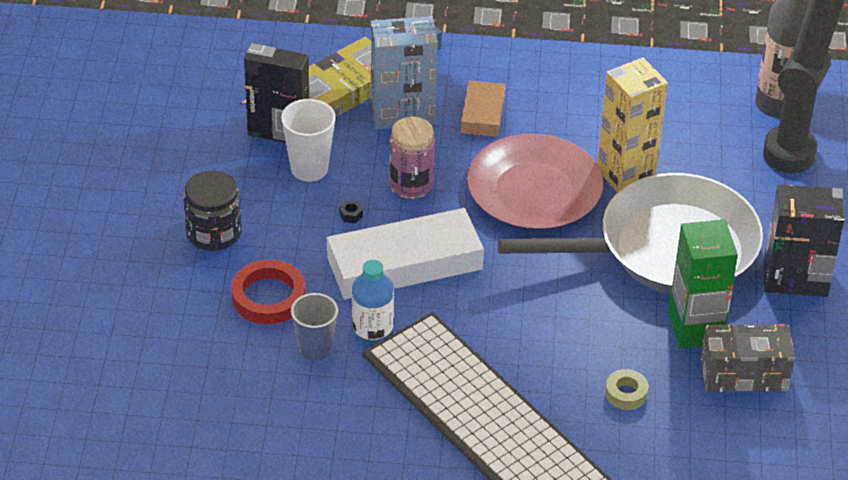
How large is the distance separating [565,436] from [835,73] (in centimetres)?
92.6

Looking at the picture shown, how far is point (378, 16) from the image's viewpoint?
17.326 feet

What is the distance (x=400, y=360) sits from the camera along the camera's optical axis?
3.253m

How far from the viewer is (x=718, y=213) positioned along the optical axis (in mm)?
3488

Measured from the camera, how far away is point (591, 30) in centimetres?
526.1

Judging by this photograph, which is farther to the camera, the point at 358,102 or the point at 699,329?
the point at 358,102

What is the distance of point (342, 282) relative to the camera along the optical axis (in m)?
3.341

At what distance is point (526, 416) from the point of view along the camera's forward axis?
10.447 feet

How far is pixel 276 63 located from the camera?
3.478 m

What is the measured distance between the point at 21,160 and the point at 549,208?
0.830m

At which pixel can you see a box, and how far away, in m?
(747, 357), 3.196 m

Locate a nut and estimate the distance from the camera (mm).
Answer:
[351,207], 3482 mm

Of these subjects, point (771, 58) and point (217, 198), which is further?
point (771, 58)

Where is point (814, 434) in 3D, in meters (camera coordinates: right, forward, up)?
(0.550, 3.194, -0.274)

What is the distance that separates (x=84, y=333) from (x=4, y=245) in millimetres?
225

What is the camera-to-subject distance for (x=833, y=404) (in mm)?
3233

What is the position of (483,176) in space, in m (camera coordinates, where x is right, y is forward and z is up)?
(0.093, 3.528, 0.099)

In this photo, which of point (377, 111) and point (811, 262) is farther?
point (377, 111)

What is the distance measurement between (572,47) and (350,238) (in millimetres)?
613
